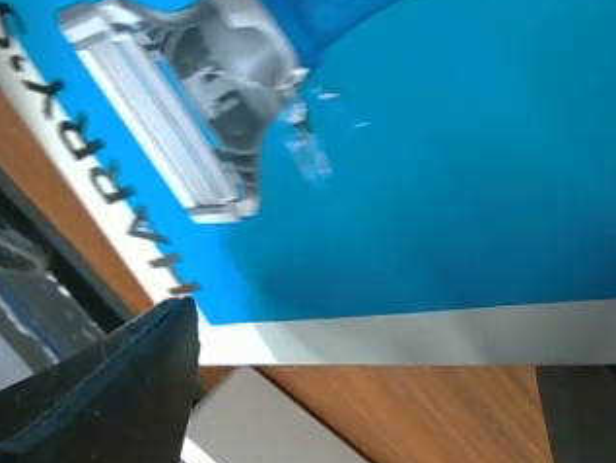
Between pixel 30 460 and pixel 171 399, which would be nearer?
pixel 30 460

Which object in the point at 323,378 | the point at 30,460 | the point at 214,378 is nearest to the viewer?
the point at 30,460

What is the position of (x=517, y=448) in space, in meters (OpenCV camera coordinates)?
(0.053, 0.055, 0.190)

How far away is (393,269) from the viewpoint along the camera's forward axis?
124mm

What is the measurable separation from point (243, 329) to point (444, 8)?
0.10 metres

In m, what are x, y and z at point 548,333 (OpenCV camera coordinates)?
(0.035, 0.015, 0.109)

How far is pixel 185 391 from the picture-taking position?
0.14 metres

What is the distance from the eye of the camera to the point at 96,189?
0.567 ft

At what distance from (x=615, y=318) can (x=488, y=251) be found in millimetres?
19

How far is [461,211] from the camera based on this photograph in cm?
10.7

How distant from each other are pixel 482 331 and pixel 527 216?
0.03 metres

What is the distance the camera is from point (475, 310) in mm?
117

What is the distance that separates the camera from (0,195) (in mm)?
320

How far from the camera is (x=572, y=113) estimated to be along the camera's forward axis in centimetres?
8.7

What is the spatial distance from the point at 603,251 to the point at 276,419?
170 mm

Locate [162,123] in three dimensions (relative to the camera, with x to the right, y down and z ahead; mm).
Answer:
(-27, -20, 143)

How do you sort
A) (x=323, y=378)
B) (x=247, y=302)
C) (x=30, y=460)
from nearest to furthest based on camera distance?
(x=30, y=460) < (x=247, y=302) < (x=323, y=378)

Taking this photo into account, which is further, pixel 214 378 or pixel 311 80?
pixel 214 378

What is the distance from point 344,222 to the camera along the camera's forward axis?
0.412 ft

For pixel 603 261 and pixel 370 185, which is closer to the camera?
pixel 603 261

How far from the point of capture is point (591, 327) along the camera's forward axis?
10.3cm

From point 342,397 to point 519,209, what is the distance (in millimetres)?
144

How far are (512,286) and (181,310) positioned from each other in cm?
6.1
